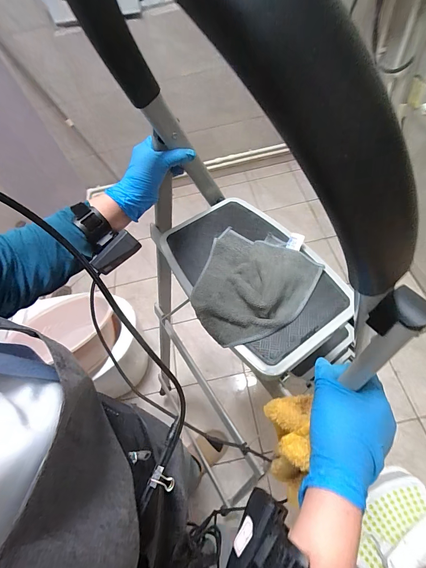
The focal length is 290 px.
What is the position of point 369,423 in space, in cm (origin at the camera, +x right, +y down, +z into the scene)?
(13.5, 11.9, 25.2)

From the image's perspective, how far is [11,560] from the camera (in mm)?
161

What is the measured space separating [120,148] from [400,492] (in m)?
1.910

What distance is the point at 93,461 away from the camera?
277 millimetres

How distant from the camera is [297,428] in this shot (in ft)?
0.987

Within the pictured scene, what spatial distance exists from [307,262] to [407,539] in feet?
2.987

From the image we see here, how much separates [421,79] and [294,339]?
1345mm

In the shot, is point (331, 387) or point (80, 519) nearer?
point (80, 519)

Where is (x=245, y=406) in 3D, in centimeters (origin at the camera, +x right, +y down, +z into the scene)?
(14.0, 50.5, 123.5)

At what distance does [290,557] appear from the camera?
0.216 meters

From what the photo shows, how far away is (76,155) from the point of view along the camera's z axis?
1536 millimetres

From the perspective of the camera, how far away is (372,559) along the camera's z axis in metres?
0.828

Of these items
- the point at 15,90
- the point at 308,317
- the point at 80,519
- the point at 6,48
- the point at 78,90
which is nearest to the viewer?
the point at 80,519

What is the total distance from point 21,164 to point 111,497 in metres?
1.564

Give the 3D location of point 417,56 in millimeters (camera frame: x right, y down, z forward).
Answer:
(819, -911, 1046)

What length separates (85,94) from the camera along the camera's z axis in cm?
139.2

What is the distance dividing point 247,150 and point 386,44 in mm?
890

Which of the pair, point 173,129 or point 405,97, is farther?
point 405,97

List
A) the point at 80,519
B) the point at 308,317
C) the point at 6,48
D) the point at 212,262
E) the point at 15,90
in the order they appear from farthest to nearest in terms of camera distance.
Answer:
the point at 15,90
the point at 6,48
the point at 212,262
the point at 308,317
the point at 80,519

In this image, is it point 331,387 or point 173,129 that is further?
point 173,129

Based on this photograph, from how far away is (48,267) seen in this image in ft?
1.268

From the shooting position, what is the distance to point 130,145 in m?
1.597

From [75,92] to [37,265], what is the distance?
4.698 ft
